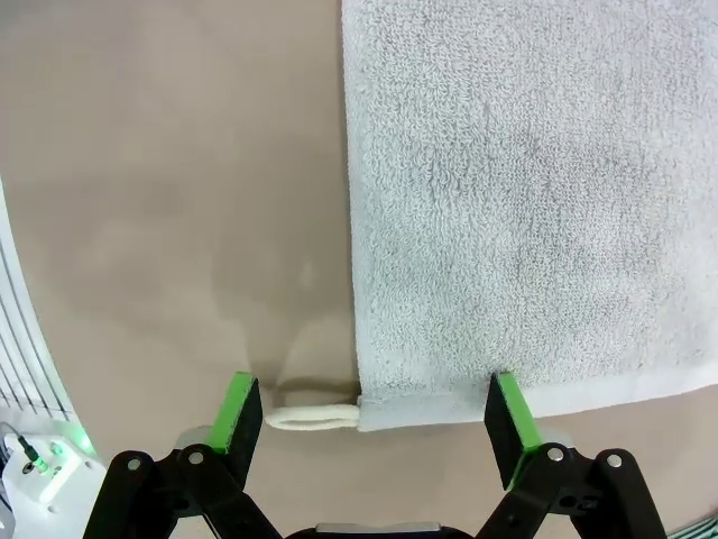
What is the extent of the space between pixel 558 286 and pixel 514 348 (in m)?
0.028

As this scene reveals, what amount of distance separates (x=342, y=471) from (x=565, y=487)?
0.111 m

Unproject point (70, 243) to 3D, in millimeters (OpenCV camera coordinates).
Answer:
(-113, -14, 130)

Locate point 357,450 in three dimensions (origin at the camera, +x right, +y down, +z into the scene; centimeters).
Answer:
(-0.2, 7.4, 16.5)

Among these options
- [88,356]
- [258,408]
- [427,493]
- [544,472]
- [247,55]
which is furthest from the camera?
[427,493]

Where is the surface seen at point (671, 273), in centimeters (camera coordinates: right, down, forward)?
(12.5, -0.2, 13.0)

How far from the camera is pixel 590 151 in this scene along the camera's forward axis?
4.50 inches

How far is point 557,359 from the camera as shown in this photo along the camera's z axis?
0.145 m

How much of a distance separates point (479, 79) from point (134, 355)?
0.536 ft

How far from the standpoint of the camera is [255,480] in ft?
0.577

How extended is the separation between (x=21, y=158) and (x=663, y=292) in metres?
0.264

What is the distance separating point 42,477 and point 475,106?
0.519 m

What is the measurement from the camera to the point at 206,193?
0.403 feet

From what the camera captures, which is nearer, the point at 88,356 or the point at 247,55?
the point at 247,55

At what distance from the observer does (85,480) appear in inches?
13.32

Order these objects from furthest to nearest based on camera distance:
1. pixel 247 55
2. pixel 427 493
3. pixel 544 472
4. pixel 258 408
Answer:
pixel 427 493, pixel 258 408, pixel 247 55, pixel 544 472

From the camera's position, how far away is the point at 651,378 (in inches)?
5.91

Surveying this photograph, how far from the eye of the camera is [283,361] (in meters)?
0.147

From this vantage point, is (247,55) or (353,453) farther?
(353,453)

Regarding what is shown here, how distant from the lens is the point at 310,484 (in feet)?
0.574

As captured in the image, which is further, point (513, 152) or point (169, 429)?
point (169, 429)

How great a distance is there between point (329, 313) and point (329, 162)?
0.051 metres

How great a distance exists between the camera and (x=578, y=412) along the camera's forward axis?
0.515 ft
